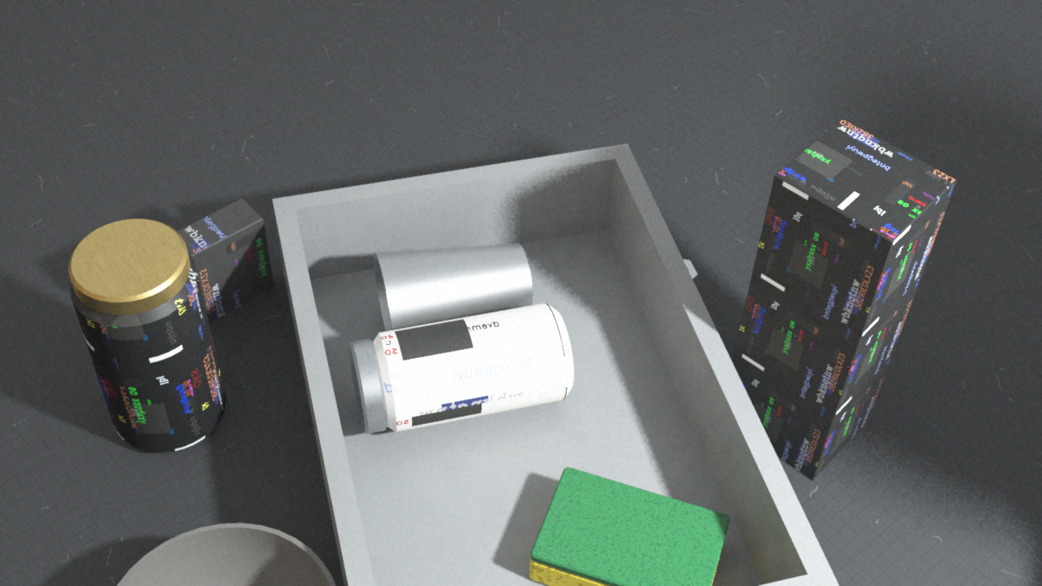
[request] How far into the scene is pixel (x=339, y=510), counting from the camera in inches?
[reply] 29.2
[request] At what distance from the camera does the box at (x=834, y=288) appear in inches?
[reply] 29.2
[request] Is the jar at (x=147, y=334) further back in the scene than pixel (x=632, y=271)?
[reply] No.
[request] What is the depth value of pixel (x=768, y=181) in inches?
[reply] 41.3
